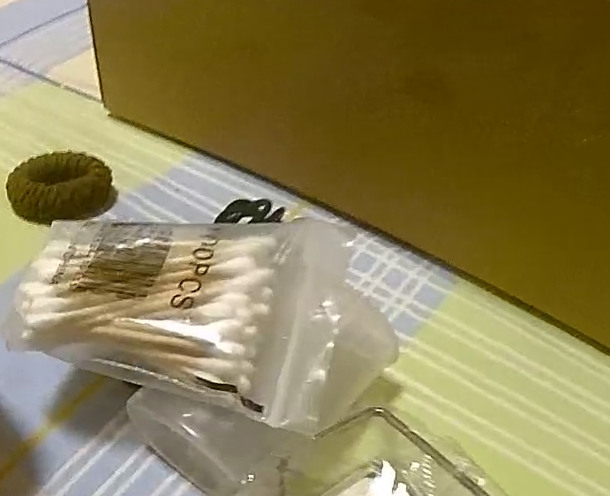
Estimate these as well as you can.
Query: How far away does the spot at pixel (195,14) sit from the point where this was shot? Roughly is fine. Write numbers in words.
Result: Twenty-seven centimetres
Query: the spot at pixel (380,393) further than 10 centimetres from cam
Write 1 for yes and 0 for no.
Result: 1
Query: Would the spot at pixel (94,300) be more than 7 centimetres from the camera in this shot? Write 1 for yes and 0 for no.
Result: 1
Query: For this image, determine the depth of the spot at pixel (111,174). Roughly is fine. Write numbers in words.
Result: Thirty centimetres
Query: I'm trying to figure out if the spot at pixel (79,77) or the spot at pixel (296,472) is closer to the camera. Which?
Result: The spot at pixel (296,472)
